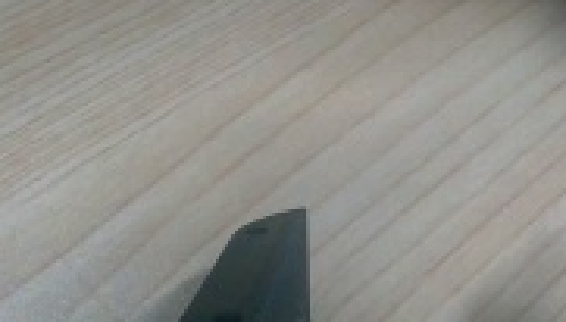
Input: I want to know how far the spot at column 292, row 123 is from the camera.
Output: Roughly 5.1 in.
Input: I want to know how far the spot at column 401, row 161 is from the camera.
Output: Roughly 5.0 in.
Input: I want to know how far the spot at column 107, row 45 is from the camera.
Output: Roughly 5.5 in.
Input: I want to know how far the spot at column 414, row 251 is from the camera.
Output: Roughly 4.5 in.
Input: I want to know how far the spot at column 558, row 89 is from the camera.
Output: Roughly 5.4 in.
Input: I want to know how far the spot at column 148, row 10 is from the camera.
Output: Roughly 5.7 in.
